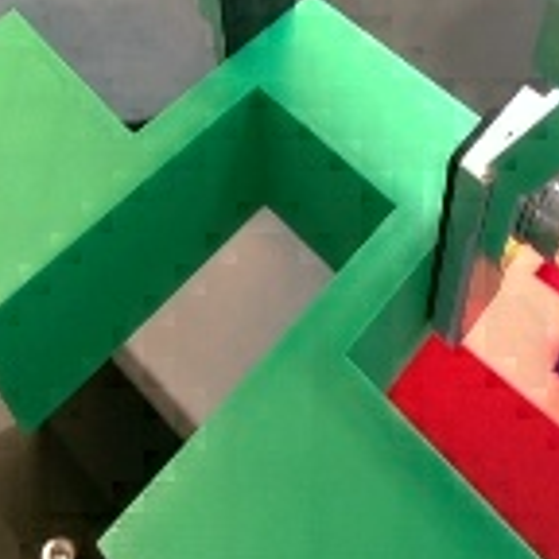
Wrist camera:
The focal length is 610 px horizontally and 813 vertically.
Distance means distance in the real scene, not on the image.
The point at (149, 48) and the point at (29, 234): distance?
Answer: 33.6 centimeters
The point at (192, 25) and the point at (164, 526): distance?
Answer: 41.4 centimeters
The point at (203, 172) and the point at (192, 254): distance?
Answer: 1.6 centimeters
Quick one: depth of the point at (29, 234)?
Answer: 11.5 centimeters
